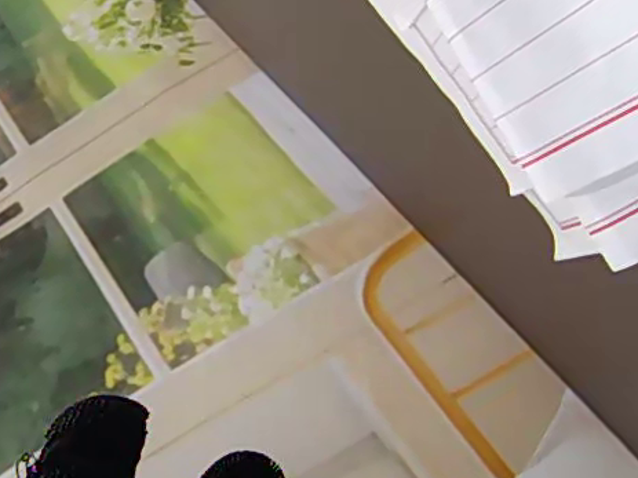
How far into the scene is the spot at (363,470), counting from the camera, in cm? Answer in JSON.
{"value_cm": 48.7}
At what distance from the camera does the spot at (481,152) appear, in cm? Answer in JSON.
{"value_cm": 41.6}
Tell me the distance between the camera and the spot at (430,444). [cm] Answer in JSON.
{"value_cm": 49.9}
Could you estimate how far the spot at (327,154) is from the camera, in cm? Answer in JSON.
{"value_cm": 64.0}
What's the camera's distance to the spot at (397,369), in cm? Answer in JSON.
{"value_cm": 52.7}
